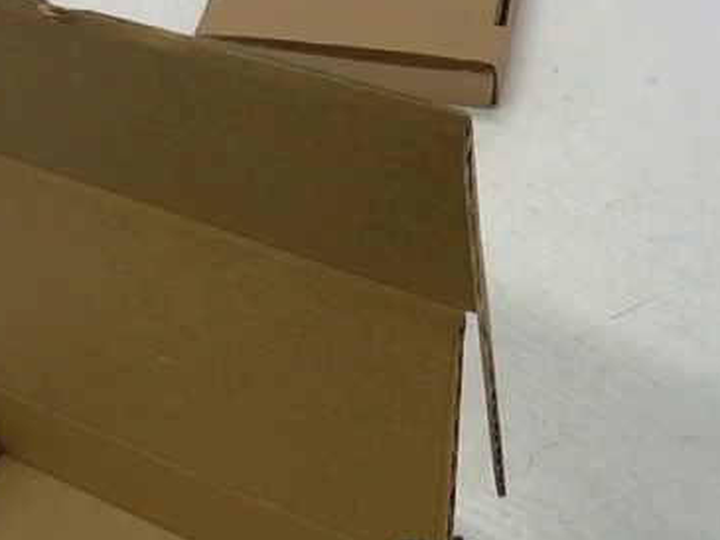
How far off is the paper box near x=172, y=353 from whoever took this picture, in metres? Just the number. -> 0.187
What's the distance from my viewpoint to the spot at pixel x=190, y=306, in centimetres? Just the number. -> 17.3
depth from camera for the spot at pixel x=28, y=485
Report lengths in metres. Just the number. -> 0.271
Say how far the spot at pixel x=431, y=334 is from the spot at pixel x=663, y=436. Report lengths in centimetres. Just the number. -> 14.7
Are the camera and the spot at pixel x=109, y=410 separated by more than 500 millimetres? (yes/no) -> No.
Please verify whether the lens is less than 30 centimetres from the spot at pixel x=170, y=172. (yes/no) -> Yes.
